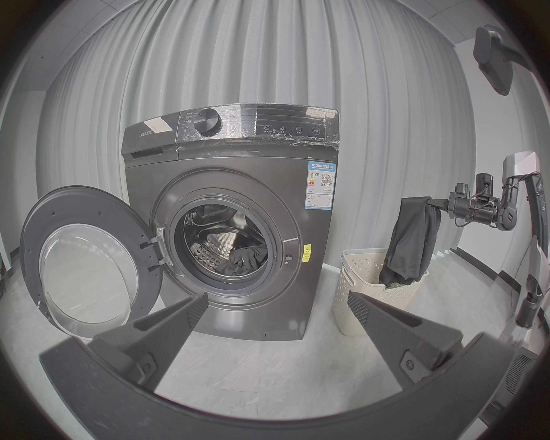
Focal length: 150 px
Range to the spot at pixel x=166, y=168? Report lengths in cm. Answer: 31.4cm.
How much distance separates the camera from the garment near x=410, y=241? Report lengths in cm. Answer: 36.3cm.
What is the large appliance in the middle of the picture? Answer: It is a front-loading washing machine.
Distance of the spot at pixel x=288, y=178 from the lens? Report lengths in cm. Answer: 32.4cm.
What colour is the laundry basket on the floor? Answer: The laundry basket is cream or off-white.
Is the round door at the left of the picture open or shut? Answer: Wide open
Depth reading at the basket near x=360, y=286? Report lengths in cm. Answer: 47.0cm.
